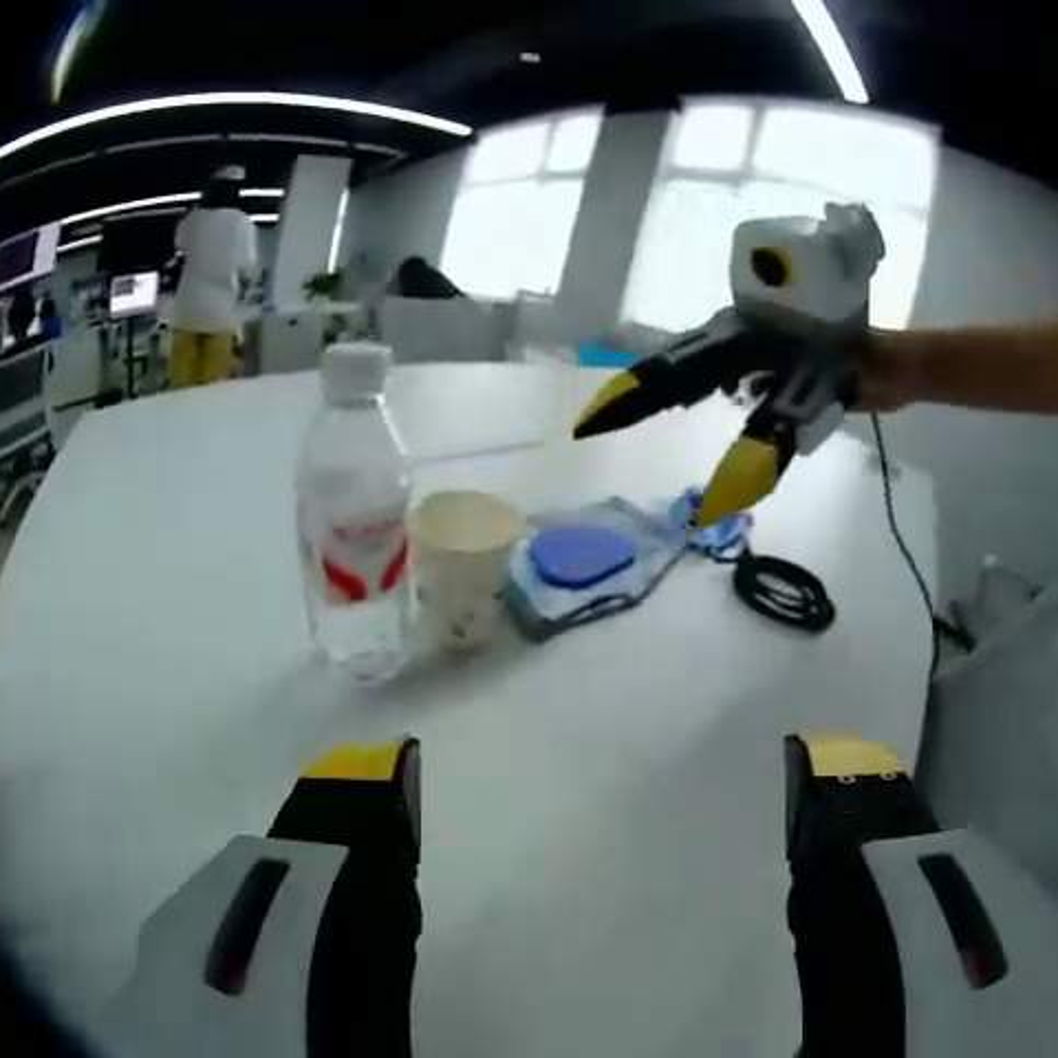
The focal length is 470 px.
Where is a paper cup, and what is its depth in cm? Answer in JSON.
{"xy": [463, 534], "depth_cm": 25.5}
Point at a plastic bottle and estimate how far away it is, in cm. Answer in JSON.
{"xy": [351, 505], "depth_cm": 18.1}
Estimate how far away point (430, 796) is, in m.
0.190
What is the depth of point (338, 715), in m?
0.214
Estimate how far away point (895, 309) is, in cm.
182.4
